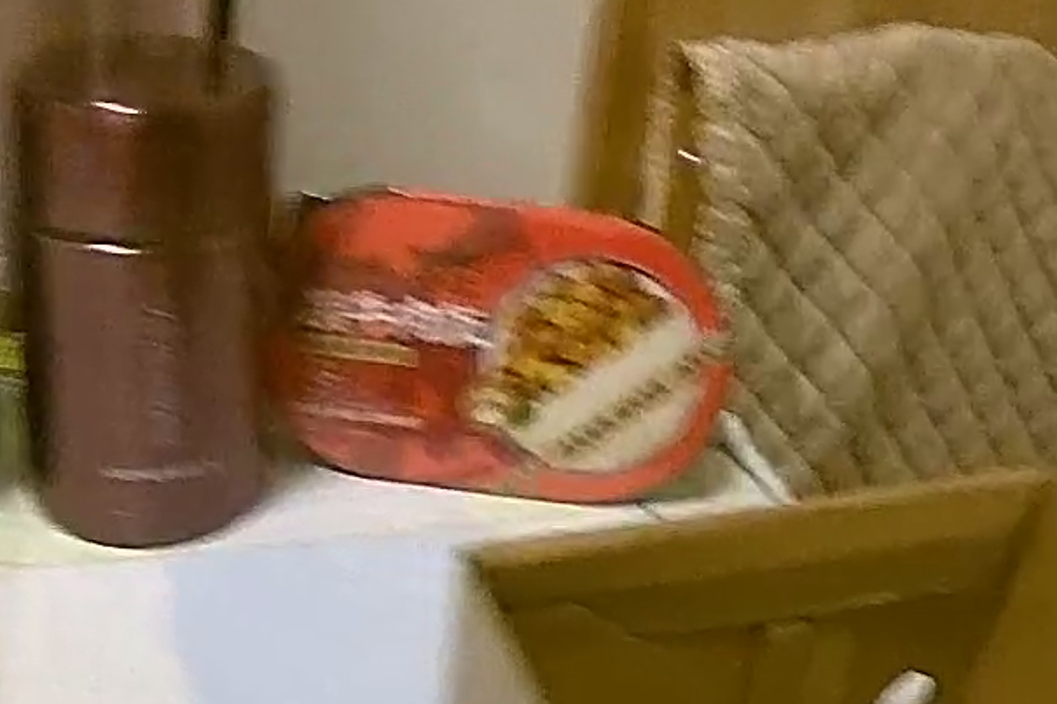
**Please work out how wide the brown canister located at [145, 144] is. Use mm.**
98 millimetres

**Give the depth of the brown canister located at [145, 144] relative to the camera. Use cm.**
46.1 centimetres

